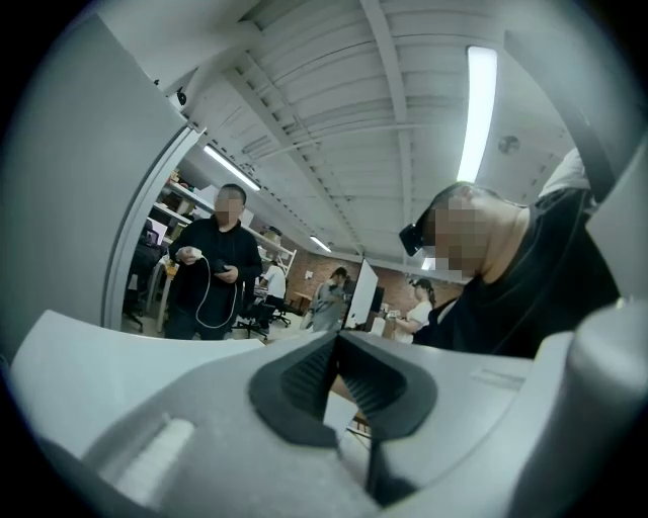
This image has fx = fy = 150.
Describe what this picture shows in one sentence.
A fisheye view past a dark gripper shows a workspace with several people, including one leaning in close on the right with a device strapped to their head and another standing on the left holding something with a white cable.
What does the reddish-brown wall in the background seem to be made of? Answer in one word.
Brick
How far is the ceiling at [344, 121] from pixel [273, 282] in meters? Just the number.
2.56
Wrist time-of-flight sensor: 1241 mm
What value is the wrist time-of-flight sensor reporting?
1241 mm
